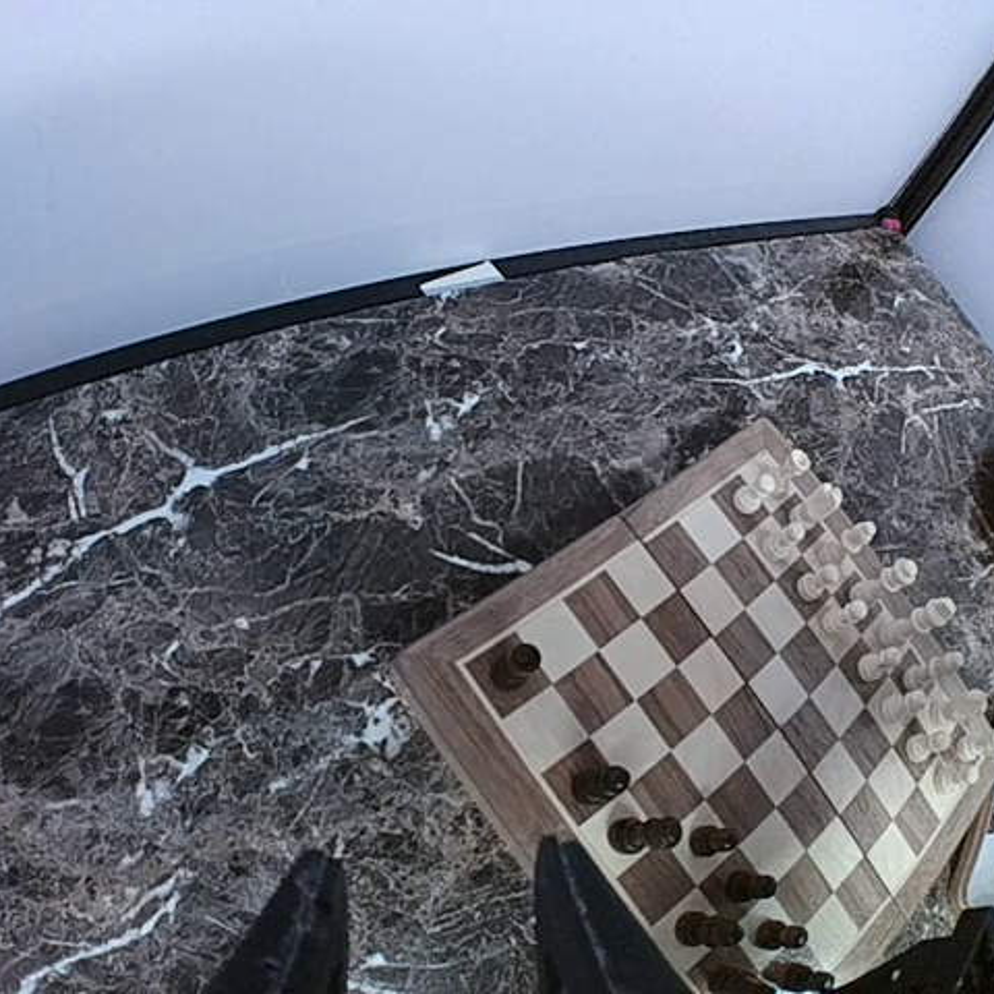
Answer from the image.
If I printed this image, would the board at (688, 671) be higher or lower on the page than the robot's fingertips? higher
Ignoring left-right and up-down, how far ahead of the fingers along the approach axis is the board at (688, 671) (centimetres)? 20.8 centimetres
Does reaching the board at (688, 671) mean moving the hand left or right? right
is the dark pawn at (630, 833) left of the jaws no
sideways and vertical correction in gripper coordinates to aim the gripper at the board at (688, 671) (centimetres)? right 12.8 centimetres / down 12.7 centimetres
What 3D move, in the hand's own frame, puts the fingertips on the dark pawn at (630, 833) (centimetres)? right 8.6 centimetres / down 16.0 centimetres / forward 13.4 centimetres
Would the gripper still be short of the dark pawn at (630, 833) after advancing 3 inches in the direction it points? yes
